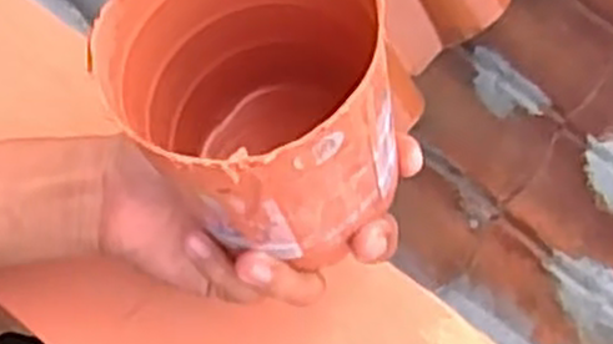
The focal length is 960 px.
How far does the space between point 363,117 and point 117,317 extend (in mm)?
219

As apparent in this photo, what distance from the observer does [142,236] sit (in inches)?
16.40

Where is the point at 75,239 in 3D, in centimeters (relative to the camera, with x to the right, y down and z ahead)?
(-10.1, 3.0, 42.4)

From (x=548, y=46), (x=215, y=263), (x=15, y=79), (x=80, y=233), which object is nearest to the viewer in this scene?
(x=215, y=263)

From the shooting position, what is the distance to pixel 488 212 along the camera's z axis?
1.618 metres

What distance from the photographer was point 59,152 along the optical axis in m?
0.437

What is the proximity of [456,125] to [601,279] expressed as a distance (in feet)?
1.153

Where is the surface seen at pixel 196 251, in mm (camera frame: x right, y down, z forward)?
(-43, 31, 378)

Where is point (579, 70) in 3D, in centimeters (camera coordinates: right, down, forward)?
(48.0, -17.9, 167.5)

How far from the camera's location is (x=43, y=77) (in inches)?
19.79

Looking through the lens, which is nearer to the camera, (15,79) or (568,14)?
(15,79)

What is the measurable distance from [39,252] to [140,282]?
5.7 cm

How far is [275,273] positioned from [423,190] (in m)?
1.260

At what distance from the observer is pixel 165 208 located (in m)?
0.414

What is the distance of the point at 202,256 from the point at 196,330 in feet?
0.308

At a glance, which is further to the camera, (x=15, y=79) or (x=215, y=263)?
(x=15, y=79)

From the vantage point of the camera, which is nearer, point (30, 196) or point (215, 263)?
point (215, 263)

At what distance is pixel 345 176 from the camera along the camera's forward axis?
0.316 m

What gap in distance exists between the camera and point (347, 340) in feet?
1.500

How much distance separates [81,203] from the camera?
0.423m

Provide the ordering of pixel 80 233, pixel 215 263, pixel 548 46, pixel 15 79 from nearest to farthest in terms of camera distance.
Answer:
pixel 215 263 → pixel 80 233 → pixel 15 79 → pixel 548 46

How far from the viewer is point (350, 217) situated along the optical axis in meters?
0.353

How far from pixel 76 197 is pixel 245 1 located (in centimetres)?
13.1
